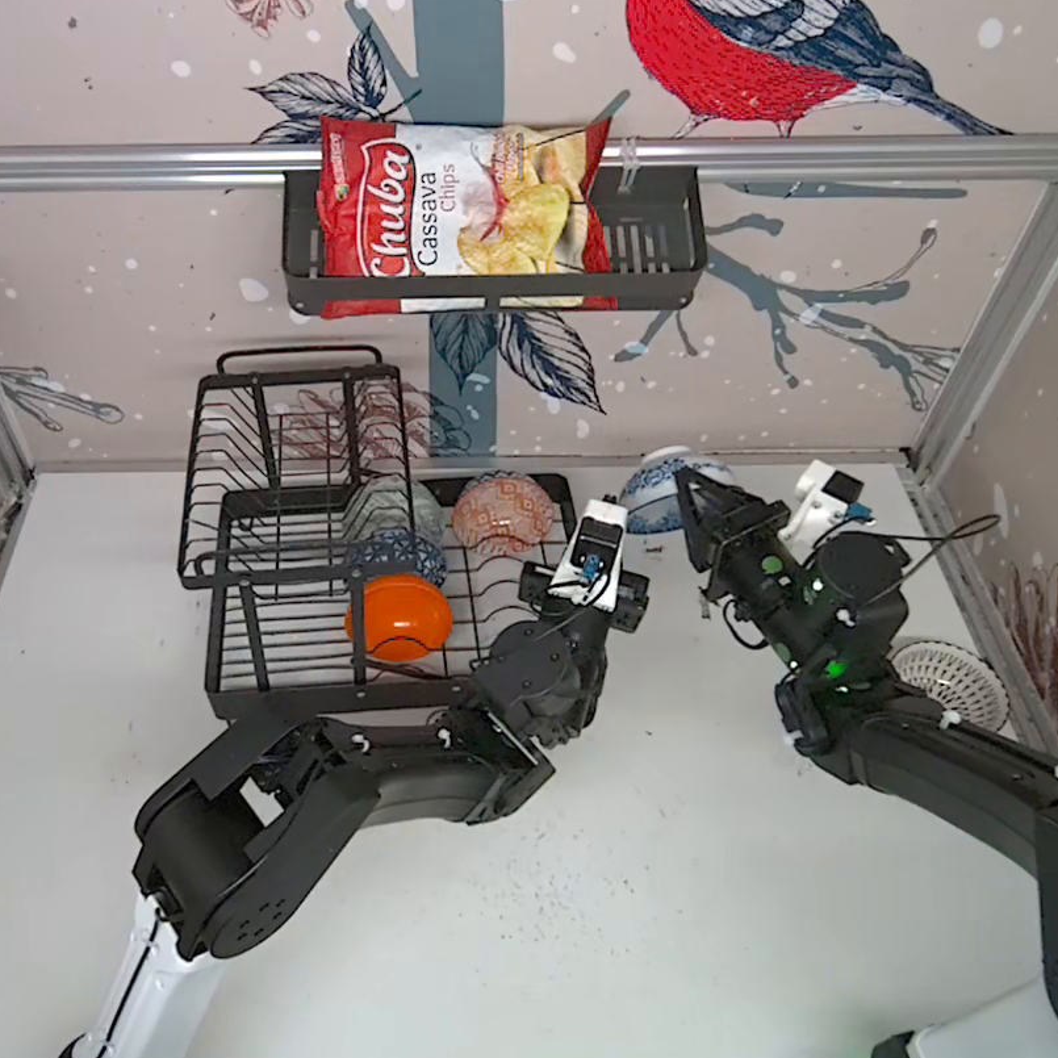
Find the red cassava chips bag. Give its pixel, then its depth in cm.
(397, 199), 90.5 cm
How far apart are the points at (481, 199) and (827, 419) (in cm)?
61.0
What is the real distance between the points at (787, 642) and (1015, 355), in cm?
64.5
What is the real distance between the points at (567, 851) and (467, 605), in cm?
29.0
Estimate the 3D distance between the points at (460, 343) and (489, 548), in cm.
25.7
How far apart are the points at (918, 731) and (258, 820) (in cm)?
41.9
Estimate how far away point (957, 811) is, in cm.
57.7
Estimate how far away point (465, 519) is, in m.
1.134
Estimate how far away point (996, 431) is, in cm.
119.9
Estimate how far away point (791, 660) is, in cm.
73.4
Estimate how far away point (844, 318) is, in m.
1.147
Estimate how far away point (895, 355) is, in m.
1.184
